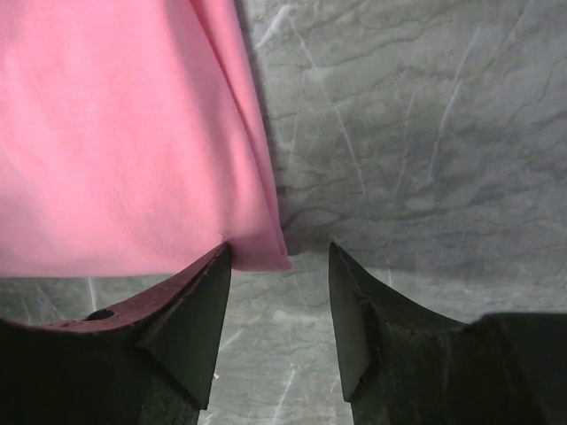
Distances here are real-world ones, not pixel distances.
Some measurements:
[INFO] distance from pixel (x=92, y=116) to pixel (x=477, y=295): 16.8 centimeters.
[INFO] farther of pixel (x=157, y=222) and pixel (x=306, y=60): Pixel (x=157, y=222).
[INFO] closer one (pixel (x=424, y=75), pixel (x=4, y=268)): Pixel (x=424, y=75).
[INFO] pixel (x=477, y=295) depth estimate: 14.6 centimeters.
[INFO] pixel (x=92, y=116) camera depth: 12.5 centimeters.
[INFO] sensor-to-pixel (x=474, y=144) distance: 11.5 centimeters.
